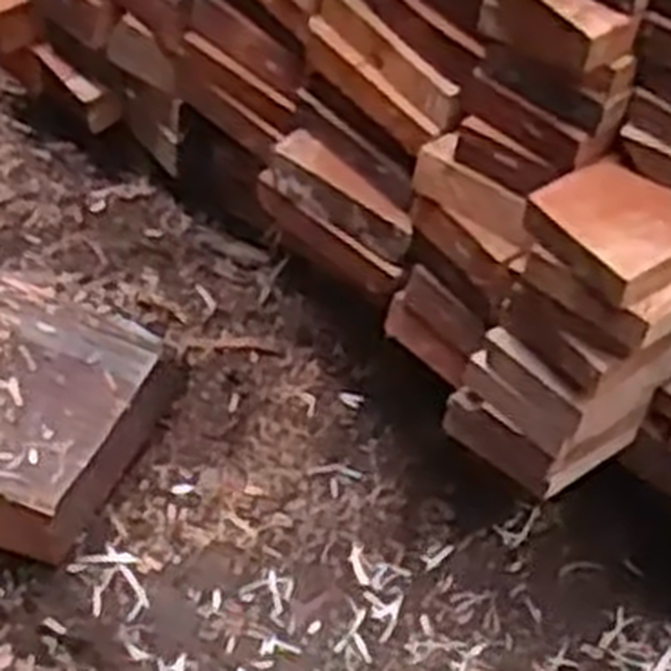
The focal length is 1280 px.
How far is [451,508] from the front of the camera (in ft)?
4.58

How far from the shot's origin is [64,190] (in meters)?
1.69

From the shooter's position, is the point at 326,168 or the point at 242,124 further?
the point at 242,124

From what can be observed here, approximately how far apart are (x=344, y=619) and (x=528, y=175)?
50.5cm

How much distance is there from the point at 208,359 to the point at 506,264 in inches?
20.09

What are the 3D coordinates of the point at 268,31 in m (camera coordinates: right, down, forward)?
(-0.069, -0.311, 1.385)

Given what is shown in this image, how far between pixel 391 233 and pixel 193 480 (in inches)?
14.17

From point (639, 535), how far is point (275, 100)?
0.61m

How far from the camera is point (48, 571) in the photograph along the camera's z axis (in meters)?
1.33

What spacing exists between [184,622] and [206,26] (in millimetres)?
650

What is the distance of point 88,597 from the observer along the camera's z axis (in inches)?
51.47

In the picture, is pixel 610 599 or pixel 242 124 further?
pixel 242 124

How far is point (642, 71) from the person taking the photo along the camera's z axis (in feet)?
3.43

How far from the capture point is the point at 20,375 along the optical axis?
136.5 centimetres

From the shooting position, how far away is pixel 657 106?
3.440 feet

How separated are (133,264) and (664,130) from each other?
75.8 cm

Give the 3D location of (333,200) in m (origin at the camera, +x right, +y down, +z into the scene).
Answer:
(-0.002, -0.134, 1.337)

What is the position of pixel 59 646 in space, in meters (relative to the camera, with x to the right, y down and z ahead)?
(-0.286, 0.320, 1.293)

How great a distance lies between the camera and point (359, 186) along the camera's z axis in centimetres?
131.4

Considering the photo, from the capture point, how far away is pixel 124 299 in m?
1.56
